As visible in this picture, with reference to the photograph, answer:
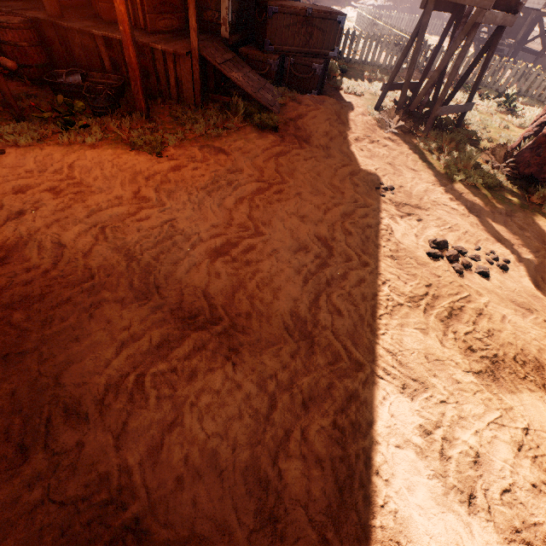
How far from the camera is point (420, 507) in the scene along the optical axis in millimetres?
1910

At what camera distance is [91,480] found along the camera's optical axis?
177cm

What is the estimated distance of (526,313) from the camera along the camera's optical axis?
10.8 ft

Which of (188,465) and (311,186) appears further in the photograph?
(311,186)

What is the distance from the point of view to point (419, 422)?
7.45ft

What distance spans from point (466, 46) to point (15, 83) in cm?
930

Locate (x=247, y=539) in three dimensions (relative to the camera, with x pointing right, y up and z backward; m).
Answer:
(-0.16, -1.65, -1.69)

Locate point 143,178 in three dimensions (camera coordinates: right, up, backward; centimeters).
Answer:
(-191, 139, -404)

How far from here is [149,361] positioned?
233 centimetres

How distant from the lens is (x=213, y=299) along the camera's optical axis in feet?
9.29

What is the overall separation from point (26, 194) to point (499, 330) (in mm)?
5908

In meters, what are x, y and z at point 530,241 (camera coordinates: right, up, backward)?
(4.01, 0.49, -4.25)

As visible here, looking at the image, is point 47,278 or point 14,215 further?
point 14,215

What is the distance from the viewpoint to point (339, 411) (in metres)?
2.25

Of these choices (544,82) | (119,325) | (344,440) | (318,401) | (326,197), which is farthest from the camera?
(544,82)

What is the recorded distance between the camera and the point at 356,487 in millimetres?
1942

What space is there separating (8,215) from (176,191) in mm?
1940

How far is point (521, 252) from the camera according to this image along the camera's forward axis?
4098mm

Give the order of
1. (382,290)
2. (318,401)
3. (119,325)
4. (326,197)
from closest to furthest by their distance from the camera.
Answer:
(318,401)
(119,325)
(382,290)
(326,197)

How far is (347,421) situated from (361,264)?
190cm

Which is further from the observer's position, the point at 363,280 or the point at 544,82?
the point at 544,82

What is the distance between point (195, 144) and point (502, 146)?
6118mm

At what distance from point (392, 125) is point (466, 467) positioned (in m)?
6.85
